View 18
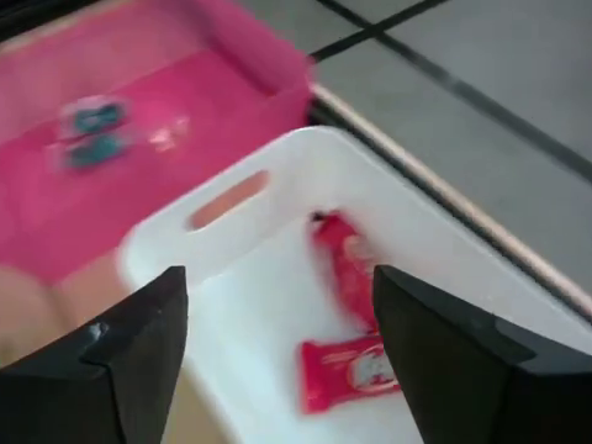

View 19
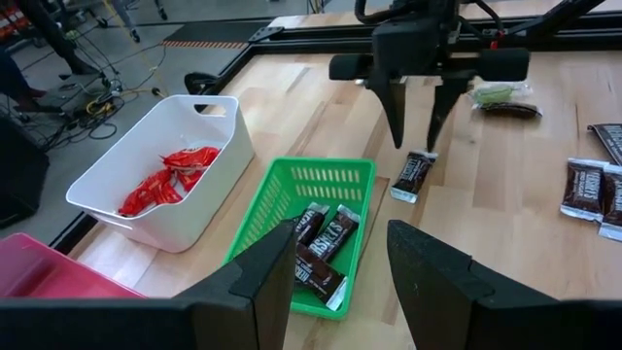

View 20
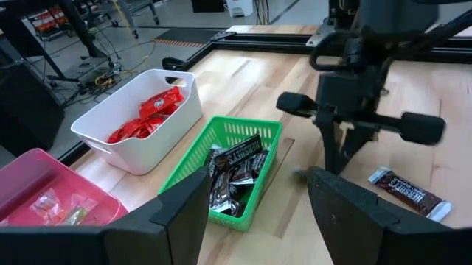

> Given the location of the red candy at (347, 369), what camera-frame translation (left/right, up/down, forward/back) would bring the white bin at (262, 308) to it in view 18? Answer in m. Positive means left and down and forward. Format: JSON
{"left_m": -0.046, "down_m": 0.025, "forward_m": -0.036}
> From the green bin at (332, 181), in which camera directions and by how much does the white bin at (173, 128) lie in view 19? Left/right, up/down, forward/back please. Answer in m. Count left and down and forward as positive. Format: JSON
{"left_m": 0.226, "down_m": -0.077, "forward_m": 0.126}
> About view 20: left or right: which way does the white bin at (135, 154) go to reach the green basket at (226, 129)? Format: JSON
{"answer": "right"}
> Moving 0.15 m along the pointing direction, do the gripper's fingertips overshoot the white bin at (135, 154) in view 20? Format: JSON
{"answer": false}
